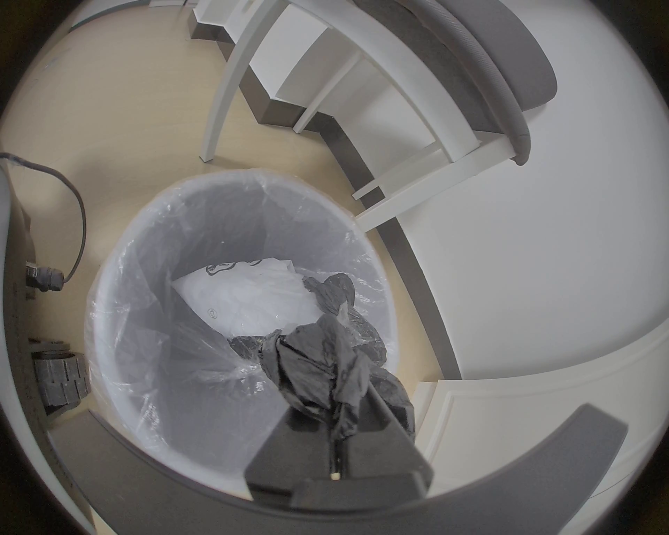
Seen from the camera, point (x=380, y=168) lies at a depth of 577 millimetres.
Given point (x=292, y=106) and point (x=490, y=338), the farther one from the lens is point (x=490, y=338).
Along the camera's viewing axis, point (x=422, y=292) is 687 millimetres out.
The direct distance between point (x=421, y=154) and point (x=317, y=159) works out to 348 millimetres.
